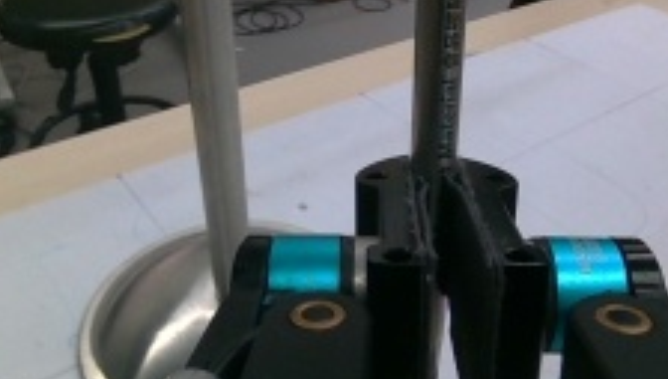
Prompt: how far apart the tall pole located at (198, 34) and the spot at (168, 284)
Response: approximately 151mm

Prompt: Need the closer of the tall pole located at (198, 34) and the spot at (547, 335) to the camera.
Response: the spot at (547, 335)

Prompt: what is distance of the spot at (114, 49) to the camera
Response: approximately 1142mm

Prompt: Along the viewing direction, how far away is the spot at (344, 37)?
Response: approximately 2227mm

